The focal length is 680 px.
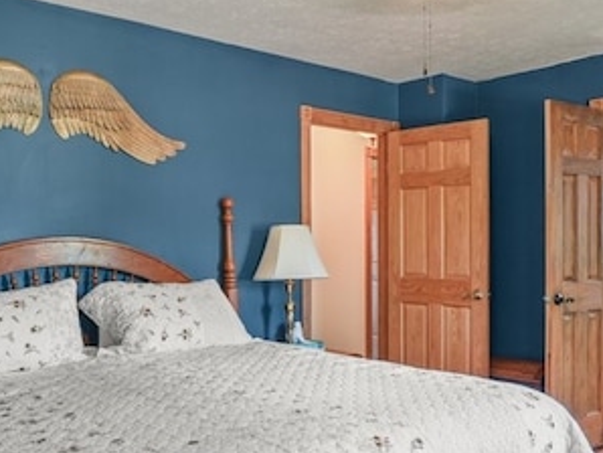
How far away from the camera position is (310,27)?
377 centimetres

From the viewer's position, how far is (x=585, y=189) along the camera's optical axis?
4.21 meters

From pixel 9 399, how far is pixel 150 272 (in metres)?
1.52

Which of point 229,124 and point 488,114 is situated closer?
point 229,124

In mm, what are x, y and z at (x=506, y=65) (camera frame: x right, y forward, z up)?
(1352, 4637, 1048)

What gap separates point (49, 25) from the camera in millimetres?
3383

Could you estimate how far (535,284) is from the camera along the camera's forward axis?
15.2 ft

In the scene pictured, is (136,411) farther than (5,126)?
No

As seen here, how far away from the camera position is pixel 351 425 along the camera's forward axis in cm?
183

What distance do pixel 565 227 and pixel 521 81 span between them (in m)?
1.27

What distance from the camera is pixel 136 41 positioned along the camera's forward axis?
3.70m

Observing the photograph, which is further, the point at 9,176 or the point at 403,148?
the point at 403,148

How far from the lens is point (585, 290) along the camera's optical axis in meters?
4.16

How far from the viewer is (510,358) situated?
4.73 meters

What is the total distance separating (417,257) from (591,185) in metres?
1.15

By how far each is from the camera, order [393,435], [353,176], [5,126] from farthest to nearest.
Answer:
1. [353,176]
2. [5,126]
3. [393,435]

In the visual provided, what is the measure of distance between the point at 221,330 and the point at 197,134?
1251mm

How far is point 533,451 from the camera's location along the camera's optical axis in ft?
6.84

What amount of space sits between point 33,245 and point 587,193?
3.20 m

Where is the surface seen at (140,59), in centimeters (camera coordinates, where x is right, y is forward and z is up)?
(-87, 371, 89)

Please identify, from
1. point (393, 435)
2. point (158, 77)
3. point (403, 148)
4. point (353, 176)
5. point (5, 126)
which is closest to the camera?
point (393, 435)

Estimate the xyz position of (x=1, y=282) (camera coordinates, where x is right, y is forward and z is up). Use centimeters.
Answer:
(-141, 314, -27)

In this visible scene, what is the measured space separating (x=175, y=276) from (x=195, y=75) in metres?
1.16
